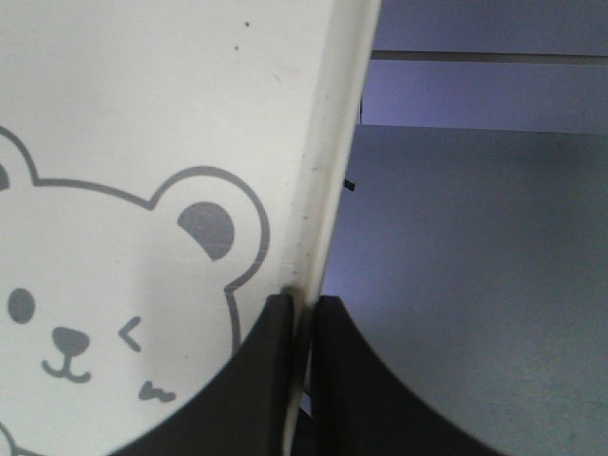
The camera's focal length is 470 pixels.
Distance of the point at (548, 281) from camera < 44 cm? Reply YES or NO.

NO.

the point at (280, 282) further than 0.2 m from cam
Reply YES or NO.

NO.

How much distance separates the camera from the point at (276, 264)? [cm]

Approximately 13.1 cm.

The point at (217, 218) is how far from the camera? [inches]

Approximately 5.2 in.

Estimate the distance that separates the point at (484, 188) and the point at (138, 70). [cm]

Approximately 97.8 cm.

